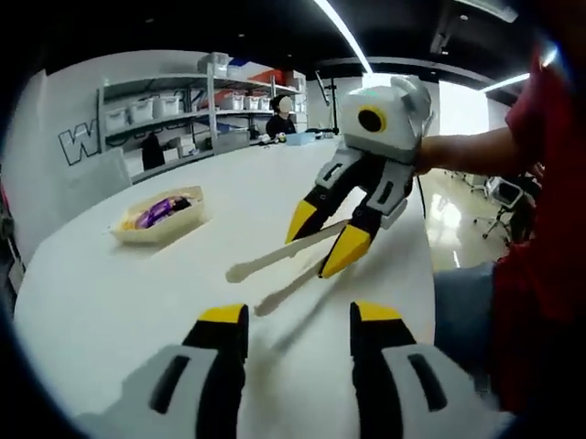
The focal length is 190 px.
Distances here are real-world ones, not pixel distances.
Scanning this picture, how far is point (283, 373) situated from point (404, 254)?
175 mm

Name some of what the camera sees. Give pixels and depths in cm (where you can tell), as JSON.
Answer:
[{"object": "person", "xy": [278, 115]}, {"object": "white table", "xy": [111, 302]}, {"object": "shallow beige container", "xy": [187, 220], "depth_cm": 27.3}]

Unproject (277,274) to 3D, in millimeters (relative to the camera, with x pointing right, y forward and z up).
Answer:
(-18, 185, -54)

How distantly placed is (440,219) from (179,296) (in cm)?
227.7

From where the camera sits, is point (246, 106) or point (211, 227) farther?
point (246, 106)

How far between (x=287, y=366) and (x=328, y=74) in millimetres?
5986

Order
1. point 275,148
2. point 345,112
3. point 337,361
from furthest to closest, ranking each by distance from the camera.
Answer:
point 275,148 → point 345,112 → point 337,361

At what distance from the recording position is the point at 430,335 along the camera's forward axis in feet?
0.335

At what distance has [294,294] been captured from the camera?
0.529 ft

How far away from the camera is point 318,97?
4.617 metres

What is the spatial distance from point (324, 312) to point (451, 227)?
209.0 centimetres

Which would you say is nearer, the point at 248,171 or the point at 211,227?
the point at 211,227

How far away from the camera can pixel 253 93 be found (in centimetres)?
313.0

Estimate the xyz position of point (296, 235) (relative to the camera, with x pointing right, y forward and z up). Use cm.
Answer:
(0.0, 17.2, -1.4)

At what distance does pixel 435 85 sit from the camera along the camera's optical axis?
3384 mm

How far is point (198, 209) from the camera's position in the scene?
0.285m

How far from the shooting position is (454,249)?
3.995ft

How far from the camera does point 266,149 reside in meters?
1.158
